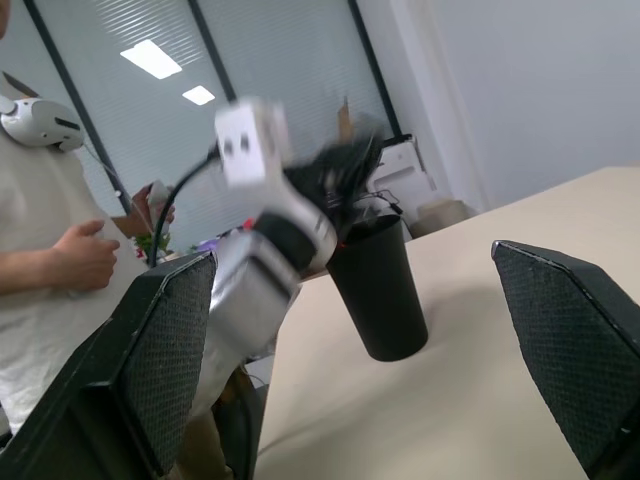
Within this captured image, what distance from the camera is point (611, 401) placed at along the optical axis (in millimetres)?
62

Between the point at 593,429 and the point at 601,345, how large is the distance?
0.015 metres

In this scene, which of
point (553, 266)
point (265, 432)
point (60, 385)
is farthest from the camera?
point (265, 432)

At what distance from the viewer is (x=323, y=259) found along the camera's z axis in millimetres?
258

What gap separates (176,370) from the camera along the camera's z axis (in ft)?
0.242

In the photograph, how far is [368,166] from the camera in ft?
0.896

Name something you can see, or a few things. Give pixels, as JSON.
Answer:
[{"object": "white shirt", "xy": [50, 325]}, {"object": "black cup", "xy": [381, 296]}]

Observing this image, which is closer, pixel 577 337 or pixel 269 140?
pixel 577 337

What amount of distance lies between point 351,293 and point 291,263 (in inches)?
4.15

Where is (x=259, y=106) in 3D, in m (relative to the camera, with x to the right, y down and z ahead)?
(-0.032, -0.074, 0.219)

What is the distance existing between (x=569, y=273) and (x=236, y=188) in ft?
0.650

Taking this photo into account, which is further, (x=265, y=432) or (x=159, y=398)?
(x=265, y=432)

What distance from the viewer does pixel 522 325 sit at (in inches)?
3.45

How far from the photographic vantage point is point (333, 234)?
0.848 feet

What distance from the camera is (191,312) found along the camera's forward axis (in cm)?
8.2

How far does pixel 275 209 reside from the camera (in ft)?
0.784

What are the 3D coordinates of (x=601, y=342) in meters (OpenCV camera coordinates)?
(0.046, 0.017, 0.063)

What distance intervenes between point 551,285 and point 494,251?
0.027m
